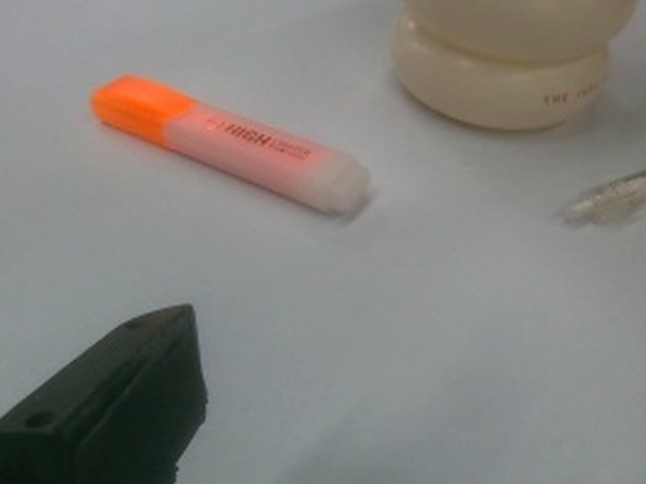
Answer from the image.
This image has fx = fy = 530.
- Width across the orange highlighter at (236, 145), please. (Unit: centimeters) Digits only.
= 2.3
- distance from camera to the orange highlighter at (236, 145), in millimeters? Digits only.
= 200
